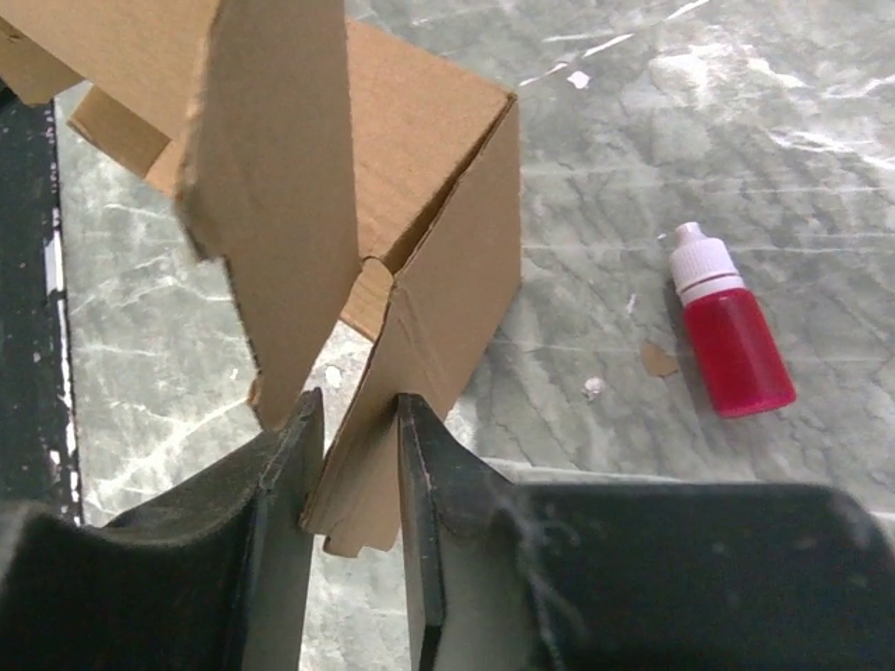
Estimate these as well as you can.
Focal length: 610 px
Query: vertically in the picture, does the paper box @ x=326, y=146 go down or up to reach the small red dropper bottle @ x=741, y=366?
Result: down
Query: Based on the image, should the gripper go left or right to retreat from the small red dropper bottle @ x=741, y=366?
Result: left
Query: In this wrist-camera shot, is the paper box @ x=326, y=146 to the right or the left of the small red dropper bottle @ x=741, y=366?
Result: left
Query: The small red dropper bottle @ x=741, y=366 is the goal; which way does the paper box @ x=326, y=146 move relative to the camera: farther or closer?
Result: farther
